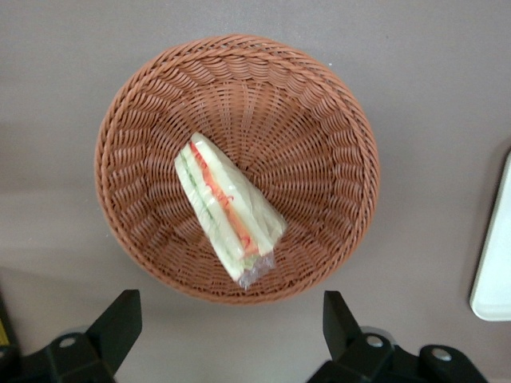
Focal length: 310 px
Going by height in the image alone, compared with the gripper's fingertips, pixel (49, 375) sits lower.
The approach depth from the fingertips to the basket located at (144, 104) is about 16 centimetres.
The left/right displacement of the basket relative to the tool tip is 10 centimetres left.
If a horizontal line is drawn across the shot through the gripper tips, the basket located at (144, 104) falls above it.
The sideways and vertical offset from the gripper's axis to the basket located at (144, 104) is 10 centimetres left and 12 centimetres up.
